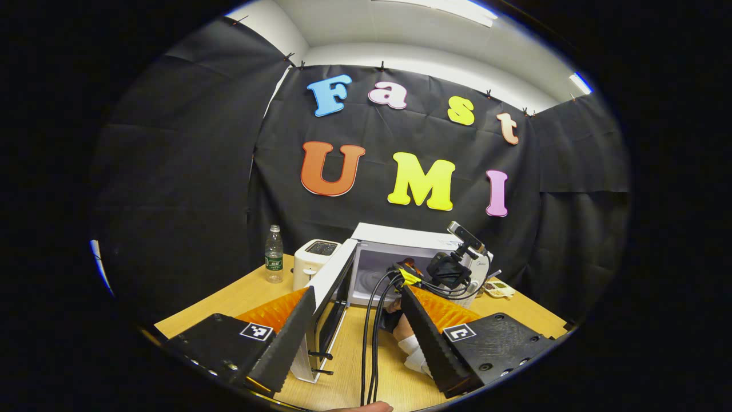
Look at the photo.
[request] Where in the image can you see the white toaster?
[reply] [311, 261]
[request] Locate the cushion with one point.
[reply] Not in view
